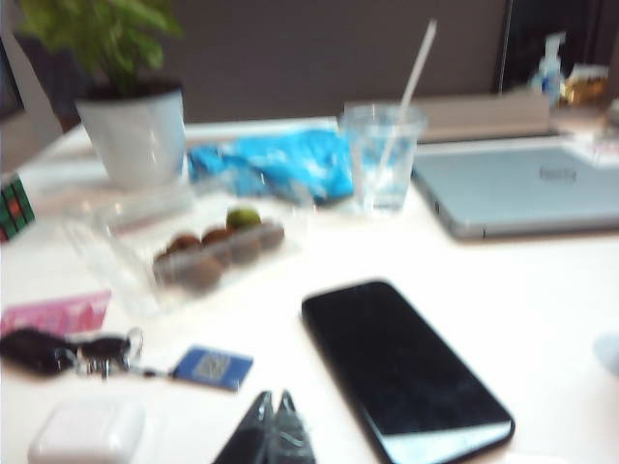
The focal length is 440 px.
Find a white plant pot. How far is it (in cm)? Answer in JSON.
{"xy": [136, 134], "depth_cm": 53.9}
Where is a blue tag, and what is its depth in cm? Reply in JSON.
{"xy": [209, 366], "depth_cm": 30.2}
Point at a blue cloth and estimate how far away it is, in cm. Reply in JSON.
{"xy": [310, 159], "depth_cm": 59.4}
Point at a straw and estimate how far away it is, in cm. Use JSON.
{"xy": [430, 31], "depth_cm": 49.0}
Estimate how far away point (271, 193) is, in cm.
56.2
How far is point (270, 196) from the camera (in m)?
0.561
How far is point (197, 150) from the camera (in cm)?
62.6
